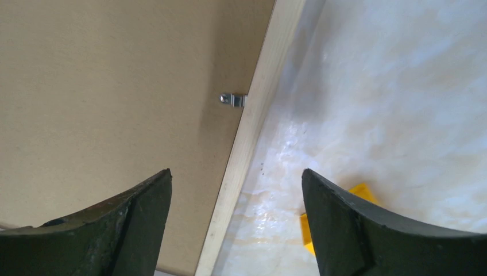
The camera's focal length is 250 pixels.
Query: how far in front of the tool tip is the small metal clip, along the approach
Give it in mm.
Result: 55 millimeters
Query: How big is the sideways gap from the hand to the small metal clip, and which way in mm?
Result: 3 millimeters to the left
